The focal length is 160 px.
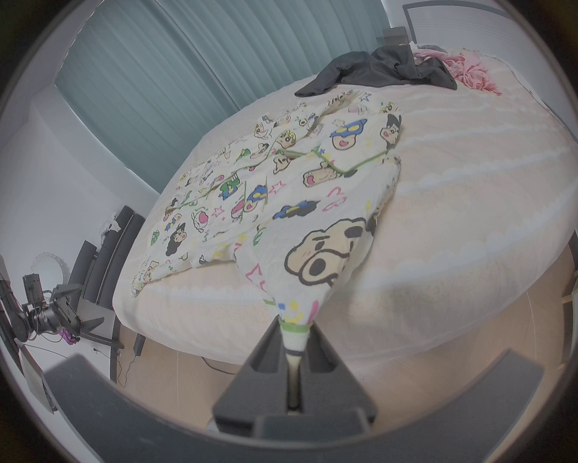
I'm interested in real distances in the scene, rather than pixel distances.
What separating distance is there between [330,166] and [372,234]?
101mm

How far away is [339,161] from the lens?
163 mm

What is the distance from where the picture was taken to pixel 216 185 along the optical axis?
302mm

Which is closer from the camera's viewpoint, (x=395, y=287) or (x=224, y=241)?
(x=395, y=287)

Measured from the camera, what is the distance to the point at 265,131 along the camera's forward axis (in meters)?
0.32

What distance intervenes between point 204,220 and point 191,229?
32 mm

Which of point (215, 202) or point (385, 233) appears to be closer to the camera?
point (385, 233)

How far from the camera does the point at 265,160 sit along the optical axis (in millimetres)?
246

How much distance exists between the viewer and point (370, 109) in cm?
20.6

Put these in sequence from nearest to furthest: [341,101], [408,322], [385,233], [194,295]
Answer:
[408,322] < [385,233] < [194,295] < [341,101]

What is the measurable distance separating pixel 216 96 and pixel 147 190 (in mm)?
1558

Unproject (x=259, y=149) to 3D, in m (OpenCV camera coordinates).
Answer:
(-0.060, -0.173, 0.302)

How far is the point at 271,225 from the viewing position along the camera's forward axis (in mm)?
140

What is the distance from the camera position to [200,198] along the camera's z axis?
0.31m

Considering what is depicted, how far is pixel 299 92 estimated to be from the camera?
0.45 m

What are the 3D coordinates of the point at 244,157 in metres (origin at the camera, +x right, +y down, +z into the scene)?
(-0.094, -0.159, 0.309)

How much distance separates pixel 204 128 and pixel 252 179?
1.70m

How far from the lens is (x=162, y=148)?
1.40 m

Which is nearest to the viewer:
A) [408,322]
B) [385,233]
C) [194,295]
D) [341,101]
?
[408,322]

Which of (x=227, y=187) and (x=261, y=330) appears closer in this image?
(x=261, y=330)

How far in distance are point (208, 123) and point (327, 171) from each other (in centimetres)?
176.7

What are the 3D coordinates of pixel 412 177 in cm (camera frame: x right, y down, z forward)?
(12.7, -5.6, 12.9)

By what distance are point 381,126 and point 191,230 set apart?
33.3cm
